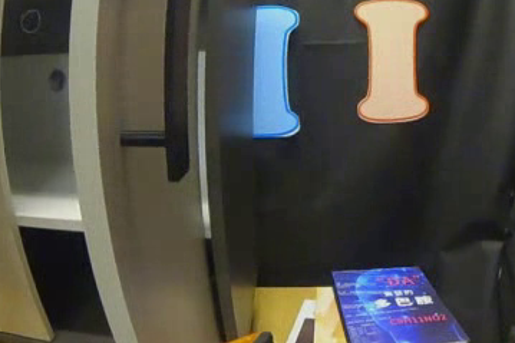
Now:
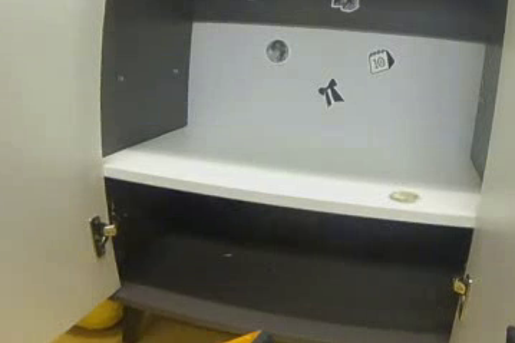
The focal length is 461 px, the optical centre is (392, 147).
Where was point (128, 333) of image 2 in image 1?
out of view
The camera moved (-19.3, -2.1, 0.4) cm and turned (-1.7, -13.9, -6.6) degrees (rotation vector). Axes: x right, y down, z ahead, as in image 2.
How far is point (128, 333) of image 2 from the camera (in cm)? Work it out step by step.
Match in image 1: out of view, so can't triangulate
Depth ≈ 54.1 cm
